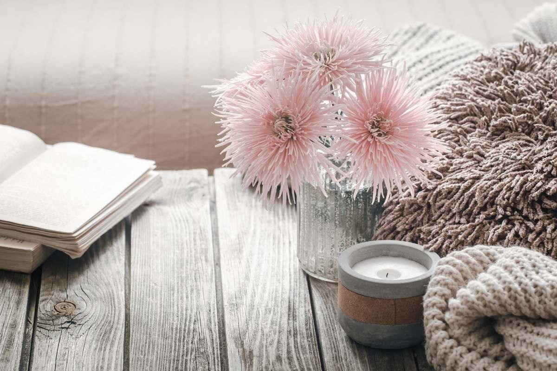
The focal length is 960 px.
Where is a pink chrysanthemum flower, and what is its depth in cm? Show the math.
Pixel: (278, 133)
Edges: (266, 200), (289, 74)
Span in the image = √((289 - 266)² + (200 - 74)²) = 128 px
Real span ≈ 12.7 cm
Distance = focal length × real span / span in the image = 960 × 12.7 / 128 = 95.2 cm
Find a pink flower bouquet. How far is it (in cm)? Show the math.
Pixel: (325, 113)
Edges: (215, 105), (439, 120)
Span in the image = √((439 - 215)² + (120 - 105)²) = 225 px
Real span ≈ 22.6 cm
Distance = focal length × real span / span in the image = 960 × 22.6 / 225 = 96.4 cm
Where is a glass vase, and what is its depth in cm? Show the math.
Pixel: (333, 225)
Edges: (306, 272), (352, 187)
Span in the image = √((352 - 306)² + (272 - 187)²) = 97 px
Real span ≈ 10.9 cm
Distance = focal length × real span / span in the image = 960 × 10.9 / 97 = 107.9 cm
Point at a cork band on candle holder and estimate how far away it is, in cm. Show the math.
Pixel: (380, 309)
Edges: (338, 302), (423, 314)
Span in the image = √((423 - 338)² + (314 - 302)²) = 86 px
Real span ≈ 8.5 cm
Distance = focal length × real span / span in the image = 960 × 8.5 / 86 = 94.9 cm
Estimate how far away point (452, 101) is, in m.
1.15
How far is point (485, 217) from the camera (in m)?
1.01
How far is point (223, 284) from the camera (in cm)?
110.4
